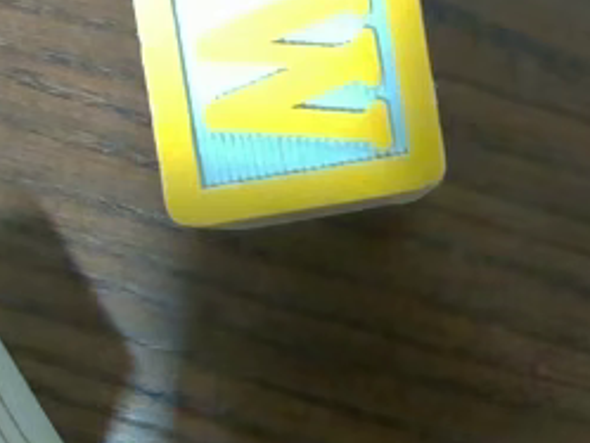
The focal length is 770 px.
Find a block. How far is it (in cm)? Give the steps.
Pixel: (285, 58)
Endpoints: (150, 96), (425, 50)
Size in pixels = sqrt((425 - 150)**2 + (96 - 50)**2) = 279 px
True size ~ 2.9 cm
Distance from the camera = focal length * true size / size in pixels = 770 * 2.9 / 279 = 8.0 cm
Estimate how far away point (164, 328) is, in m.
0.112
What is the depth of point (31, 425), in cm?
10.6
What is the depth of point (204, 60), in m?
0.081
